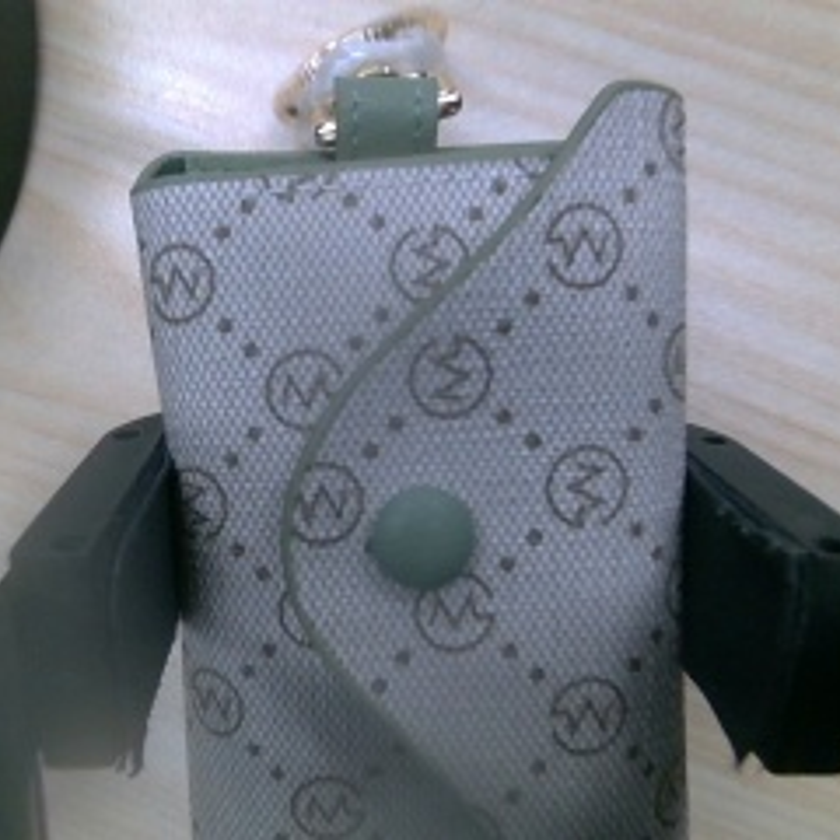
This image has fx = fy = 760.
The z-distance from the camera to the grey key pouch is 0.08 m.
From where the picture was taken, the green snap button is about 0.08 m away.
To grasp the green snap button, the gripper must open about 0.01 m.
